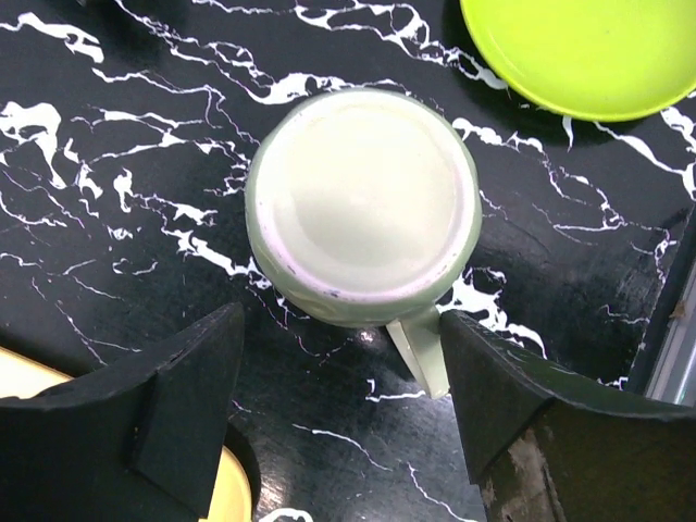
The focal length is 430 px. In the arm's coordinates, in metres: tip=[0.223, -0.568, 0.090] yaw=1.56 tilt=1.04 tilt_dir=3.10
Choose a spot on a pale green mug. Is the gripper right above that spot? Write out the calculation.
Pale green mug: pixel (363, 207)
Going straight down, the gripper lands at: (344, 319)
Offset right in the picture: about 0.006 m
Offset up in the picture: about 0.035 m
Picture right, in the arm's axes = (cos(yaw), sin(yaw)) = (cos(1.56), sin(1.56)) = (0.011, 1.000)
Picture up, in the arm's axes = (-sin(yaw), cos(yaw)) = (-1.000, 0.011)
Move = offset right * picture right + offset up * picture up = 0.006 * (0.011, 1.000) + 0.035 * (-1.000, 0.011) = (-0.035, 0.006) m
Target = tip + move = (0.223, -0.568) + (-0.035, 0.006) = (0.188, -0.562) m
Distance to move = sqrt((-0.035)^2 + 0.006^2) = 0.036 m
Lined up (within 0.02 m)? 0.036 >= 0.02, so no
